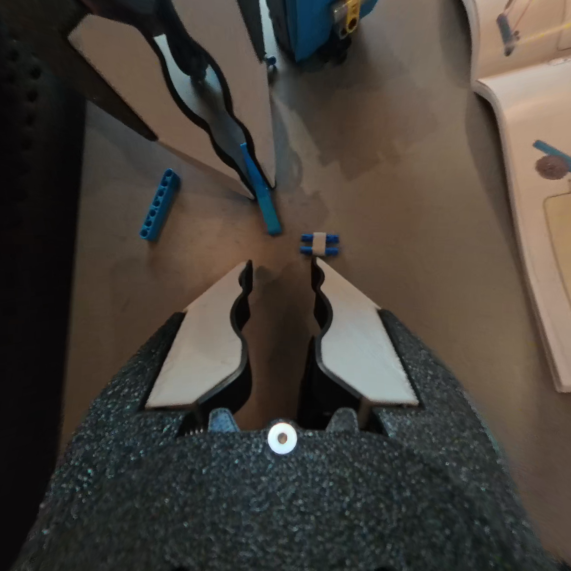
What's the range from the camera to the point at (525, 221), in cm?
Roughly 13.2 cm from the viewpoint.
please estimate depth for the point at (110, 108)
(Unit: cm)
It's about 10.5 cm away.
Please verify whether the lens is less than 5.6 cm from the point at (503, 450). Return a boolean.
false
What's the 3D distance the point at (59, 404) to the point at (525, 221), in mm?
321 mm
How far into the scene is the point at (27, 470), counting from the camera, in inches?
Depth: 6.2 in.
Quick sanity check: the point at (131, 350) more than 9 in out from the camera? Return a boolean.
false
